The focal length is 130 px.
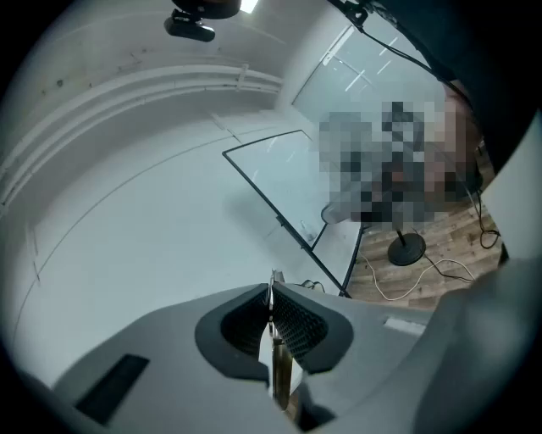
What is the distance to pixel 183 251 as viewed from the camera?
76.9cm

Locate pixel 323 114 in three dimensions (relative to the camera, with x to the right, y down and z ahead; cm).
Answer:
(91.4, -179.5, 178.9)

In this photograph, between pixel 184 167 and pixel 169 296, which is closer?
pixel 169 296

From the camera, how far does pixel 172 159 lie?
0.96 meters

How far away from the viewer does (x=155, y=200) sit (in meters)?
0.79

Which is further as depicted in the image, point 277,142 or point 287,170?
point 277,142

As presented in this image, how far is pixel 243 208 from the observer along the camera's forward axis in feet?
3.59

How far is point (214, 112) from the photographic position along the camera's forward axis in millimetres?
1456

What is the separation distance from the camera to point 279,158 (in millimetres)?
1080

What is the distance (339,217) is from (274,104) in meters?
2.99

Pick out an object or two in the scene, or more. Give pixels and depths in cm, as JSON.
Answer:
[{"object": "whiteboard", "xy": [284, 183], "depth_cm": 97.3}, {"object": "wall", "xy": [152, 212], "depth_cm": 75.4}]

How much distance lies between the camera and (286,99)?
1.94 m

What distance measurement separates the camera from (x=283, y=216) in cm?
84.4

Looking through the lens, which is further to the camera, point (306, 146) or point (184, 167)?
point (306, 146)

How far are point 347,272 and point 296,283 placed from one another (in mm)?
786

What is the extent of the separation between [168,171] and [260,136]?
49.85 inches

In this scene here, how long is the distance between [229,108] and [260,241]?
212.0 cm

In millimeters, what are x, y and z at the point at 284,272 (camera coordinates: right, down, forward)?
(114, 476, 1033)
